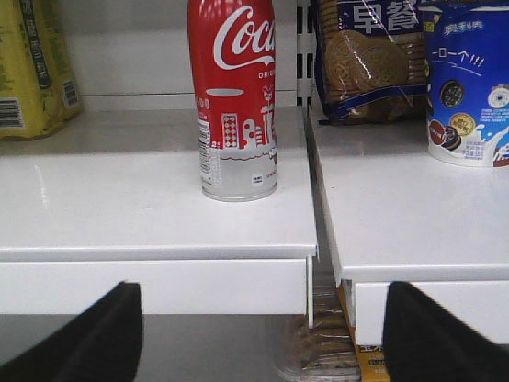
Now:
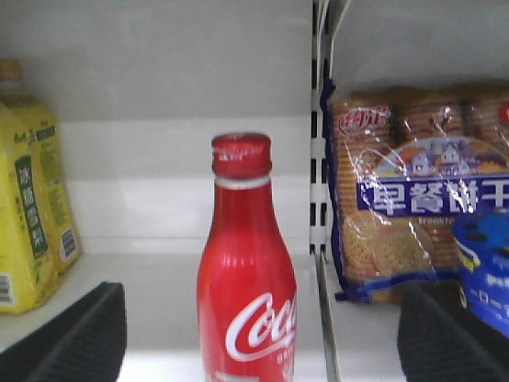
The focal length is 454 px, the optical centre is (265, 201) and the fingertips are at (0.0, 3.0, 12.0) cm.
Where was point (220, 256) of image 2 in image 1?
out of view
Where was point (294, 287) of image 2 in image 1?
[272, 16]
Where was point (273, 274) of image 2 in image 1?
out of view
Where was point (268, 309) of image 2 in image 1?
[249, 21]
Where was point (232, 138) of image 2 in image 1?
out of view
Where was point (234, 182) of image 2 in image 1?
out of view
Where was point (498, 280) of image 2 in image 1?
[454, 28]
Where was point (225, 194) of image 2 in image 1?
out of view
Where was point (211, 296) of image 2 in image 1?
[201, 16]
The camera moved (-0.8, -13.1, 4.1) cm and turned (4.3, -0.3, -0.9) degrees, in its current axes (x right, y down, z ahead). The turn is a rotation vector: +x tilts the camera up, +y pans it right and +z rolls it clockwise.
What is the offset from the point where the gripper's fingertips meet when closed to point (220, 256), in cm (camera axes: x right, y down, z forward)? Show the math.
In image 1: out of view, so can't triangulate
Depth ≈ 21.5 cm
Right of the camera = (x - centre x) · depth / focal length = (220 - 265) · 21.5 / 454 = -2.1 cm
Down from the camera = (y - centre y) · depth / focal length = (256 - 201) · 21.5 / 454 = 2.6 cm
From the fingertips = (right, down, depth) - fingertips = (-2.1, 2.6, 21.5) - (0.0, 3.0, 12.0) = (-2.1, -0.4, 9.5) cm
Between the fingers? no
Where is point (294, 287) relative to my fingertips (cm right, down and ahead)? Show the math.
In image 1: (272, 16)
Lens distortion: small
With the camera's turn undone = (272, 16) rotated by (-4.3, 0.3, 0.9) degrees = (277, 55)
Parallax in y = 55 - 287 = -232 px
Pixels from centre = 55 - 201 = -146 px
Depth = (focal length · move down - pixels from centre · move ahead) / parallax = (454 · (-13.1) - (-146) · 4.1) / (-232) = (-5947.4 - (-598.6)) / (-232) = -5348.8 / (-232) = 23.1 cm
Right of the camera = (x - centre x) · depth / focal length = (294 - 265) · 23.1 / 454 = 1.5 cm
Down from the camera = (y - centre y) · depth / focal length = (287 - 201) · 23.1 / 454 = 4.4 cm
From the fingertips = (right, down, depth) - fingertips = (1.5, 4.4, 23.1) - (0.0, 3.0, 12.0) = (1.5, 1.4, 11.1) cm
Between the fingers? no
